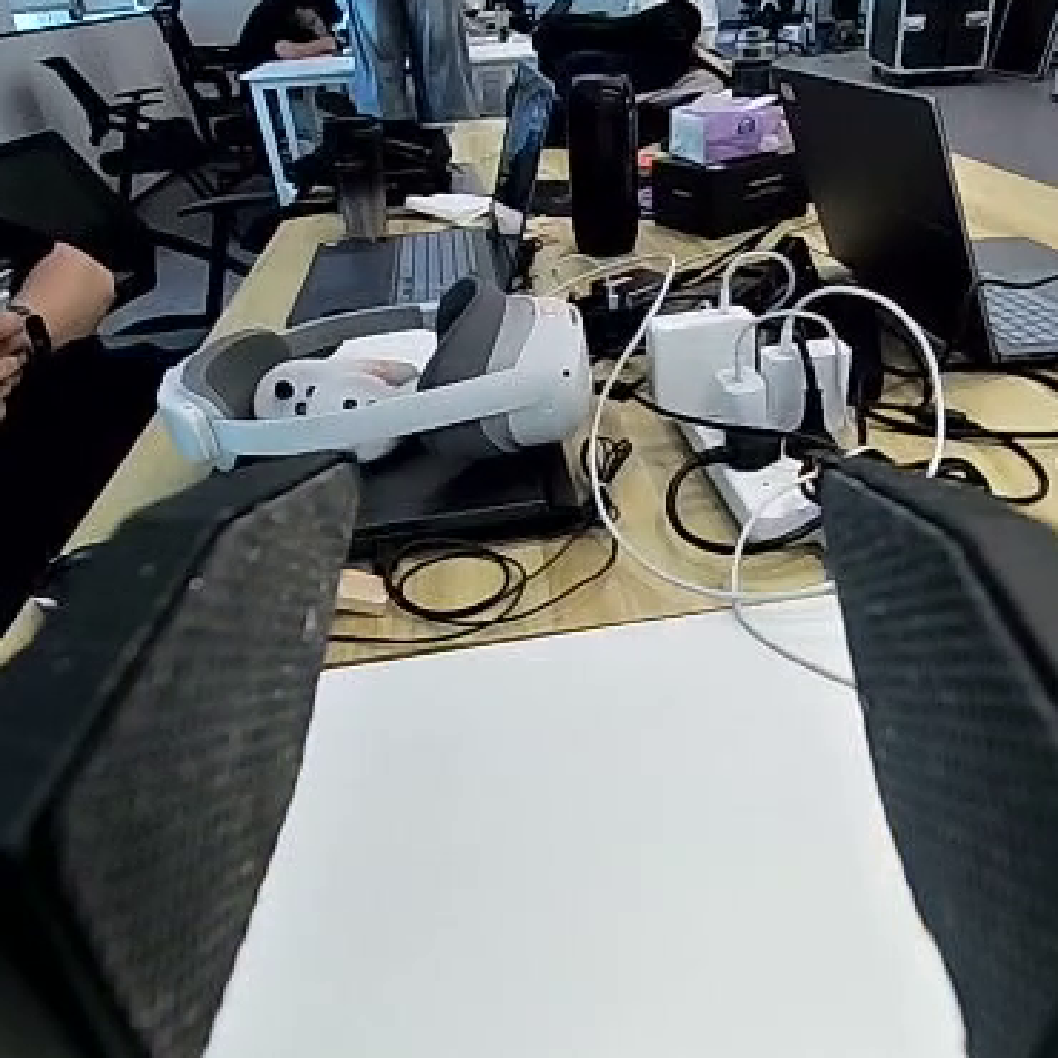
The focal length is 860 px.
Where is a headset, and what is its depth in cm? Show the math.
Location: (501, 387)
Edge pixels: (168, 435), (585, 346)
Span in pixels = √((585 − 168)² + (435 − 346)²) = 426 px
True span ≈ 29.4 cm
Distance from the camera = focal length × true span / span in pixels = 860 × 29.4 / 426 = 59.4 cm
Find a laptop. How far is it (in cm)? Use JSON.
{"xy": [387, 273], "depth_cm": 115.1}
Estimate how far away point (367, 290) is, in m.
1.095
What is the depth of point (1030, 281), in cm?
93.3
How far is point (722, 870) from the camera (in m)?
0.359
